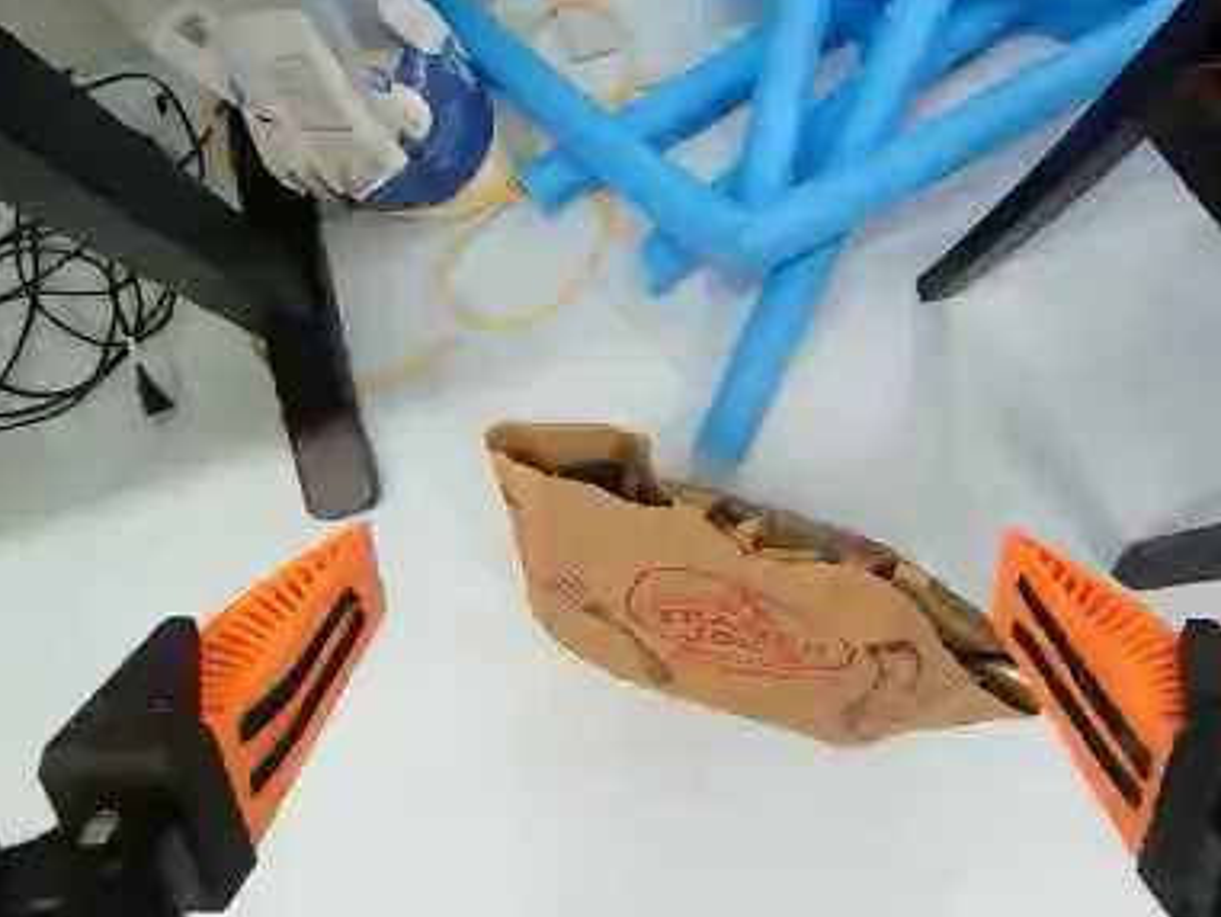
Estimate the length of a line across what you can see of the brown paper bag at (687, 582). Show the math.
Actual size ≈ 32.8 cm
Edge pixels: (507, 501), (986, 718)
Apparent size = sqrt((986 - 507)^2 + (718 - 501)^2) = 526 px
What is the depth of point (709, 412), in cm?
76.1
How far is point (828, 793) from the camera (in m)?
0.718
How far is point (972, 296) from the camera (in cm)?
84.8
